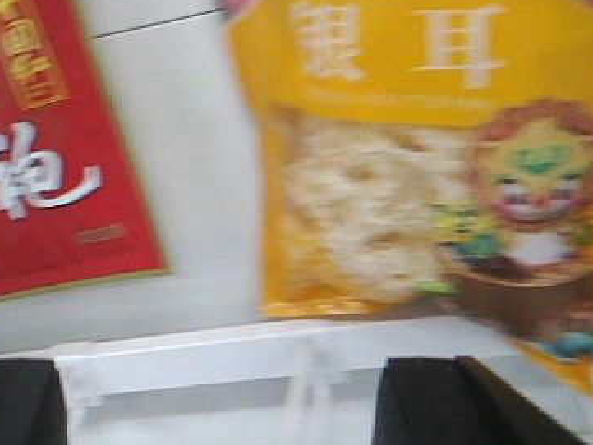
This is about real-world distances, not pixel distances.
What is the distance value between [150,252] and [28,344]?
0.138 meters

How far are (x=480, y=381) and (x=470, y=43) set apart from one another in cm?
23.4

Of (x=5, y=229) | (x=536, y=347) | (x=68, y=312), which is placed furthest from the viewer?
(x=68, y=312)

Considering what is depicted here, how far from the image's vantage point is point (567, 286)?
0.356 metres

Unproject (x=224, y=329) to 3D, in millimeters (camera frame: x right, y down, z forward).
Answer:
(-42, 62, 470)

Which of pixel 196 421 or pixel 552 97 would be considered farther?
pixel 196 421

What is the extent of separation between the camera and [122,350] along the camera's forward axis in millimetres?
475

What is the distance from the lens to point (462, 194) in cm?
34.9

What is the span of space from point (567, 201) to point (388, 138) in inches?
2.97

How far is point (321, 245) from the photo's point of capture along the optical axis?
0.398m

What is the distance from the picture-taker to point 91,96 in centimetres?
38.0

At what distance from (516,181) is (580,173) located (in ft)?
0.078

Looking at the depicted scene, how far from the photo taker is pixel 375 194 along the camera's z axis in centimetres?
37.0

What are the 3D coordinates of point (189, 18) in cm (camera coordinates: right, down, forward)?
(-5.4, -10.4, 40.5)

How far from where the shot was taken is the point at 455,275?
1.190ft

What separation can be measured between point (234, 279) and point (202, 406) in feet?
0.311

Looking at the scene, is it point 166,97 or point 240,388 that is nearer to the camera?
point 166,97

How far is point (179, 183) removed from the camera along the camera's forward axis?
0.445 m

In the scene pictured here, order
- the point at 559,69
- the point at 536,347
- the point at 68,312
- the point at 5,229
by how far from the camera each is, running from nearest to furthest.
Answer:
the point at 559,69 → the point at 536,347 → the point at 5,229 → the point at 68,312

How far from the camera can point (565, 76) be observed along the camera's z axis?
1.040ft

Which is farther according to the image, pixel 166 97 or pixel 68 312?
pixel 68 312

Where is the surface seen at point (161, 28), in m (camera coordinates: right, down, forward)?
(-0.069, -0.100, 0.409)

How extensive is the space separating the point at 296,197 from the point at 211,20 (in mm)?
100
